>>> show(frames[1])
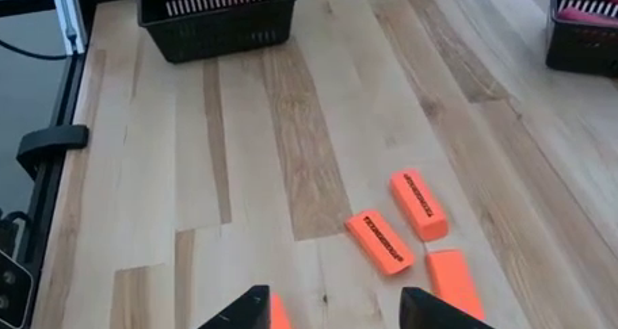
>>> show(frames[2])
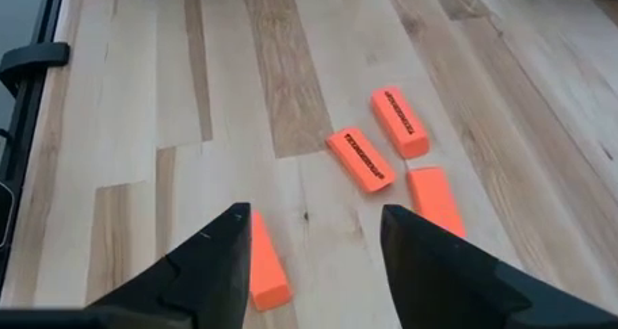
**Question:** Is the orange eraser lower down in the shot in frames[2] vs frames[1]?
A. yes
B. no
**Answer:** B

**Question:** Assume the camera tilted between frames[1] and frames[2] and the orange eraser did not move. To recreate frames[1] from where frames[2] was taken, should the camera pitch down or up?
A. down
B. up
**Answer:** B

